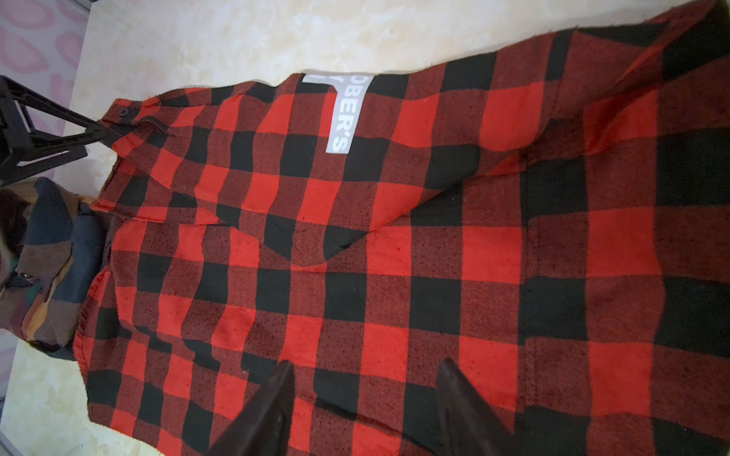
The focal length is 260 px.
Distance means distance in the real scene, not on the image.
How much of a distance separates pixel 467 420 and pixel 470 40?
10.06 inches

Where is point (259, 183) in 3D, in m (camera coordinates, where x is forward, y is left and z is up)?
(0.257, 0.104, 0.043)

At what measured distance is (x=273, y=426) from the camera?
0.247 ft

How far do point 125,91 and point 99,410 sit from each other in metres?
0.42

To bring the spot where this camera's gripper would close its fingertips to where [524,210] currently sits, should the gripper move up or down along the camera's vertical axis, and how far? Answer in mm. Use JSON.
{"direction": "up", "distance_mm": 63}

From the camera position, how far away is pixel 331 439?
21.6 centimetres

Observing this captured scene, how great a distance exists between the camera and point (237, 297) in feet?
0.88

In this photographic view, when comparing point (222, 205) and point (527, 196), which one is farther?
point (222, 205)

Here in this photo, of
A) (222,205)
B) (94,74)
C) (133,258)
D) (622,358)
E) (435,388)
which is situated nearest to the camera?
(622,358)

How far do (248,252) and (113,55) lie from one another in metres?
0.43

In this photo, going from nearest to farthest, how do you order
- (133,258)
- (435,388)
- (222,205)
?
(435,388) < (222,205) < (133,258)

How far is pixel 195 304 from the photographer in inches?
10.87

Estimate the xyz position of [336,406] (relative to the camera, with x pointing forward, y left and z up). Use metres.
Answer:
(0.224, 0.023, -0.145)

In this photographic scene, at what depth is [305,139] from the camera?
0.794 ft

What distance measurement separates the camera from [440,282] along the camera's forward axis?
0.20m

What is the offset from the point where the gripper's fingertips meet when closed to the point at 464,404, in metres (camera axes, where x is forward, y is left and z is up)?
(-0.025, -0.029, 0.006)

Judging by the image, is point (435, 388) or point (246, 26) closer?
point (435, 388)

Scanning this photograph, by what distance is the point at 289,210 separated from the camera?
0.24m

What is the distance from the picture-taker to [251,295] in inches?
10.36

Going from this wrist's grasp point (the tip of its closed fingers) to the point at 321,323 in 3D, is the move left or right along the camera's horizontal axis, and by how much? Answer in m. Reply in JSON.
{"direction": "left", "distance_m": 0.037}

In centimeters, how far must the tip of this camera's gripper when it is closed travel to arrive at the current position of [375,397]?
14.0

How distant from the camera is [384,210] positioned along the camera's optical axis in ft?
0.66

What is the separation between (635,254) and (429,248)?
0.12 meters

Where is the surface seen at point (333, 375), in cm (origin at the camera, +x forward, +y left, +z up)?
(22.2, 2.6, -11.9)

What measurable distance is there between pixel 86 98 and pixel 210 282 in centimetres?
41.8

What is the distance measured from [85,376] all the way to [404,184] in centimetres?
43.6

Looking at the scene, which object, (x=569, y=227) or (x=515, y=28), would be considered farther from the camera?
(x=515, y=28)
